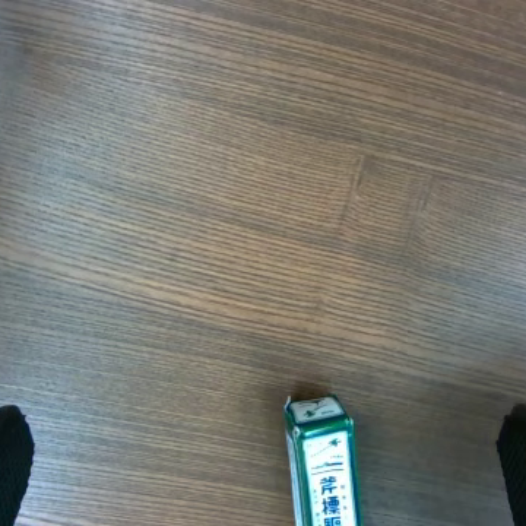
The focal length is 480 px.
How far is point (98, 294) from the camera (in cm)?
23.1
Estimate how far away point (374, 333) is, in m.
0.247
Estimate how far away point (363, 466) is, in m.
0.255
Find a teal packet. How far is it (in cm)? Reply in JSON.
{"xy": [320, 425], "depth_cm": 22.2}
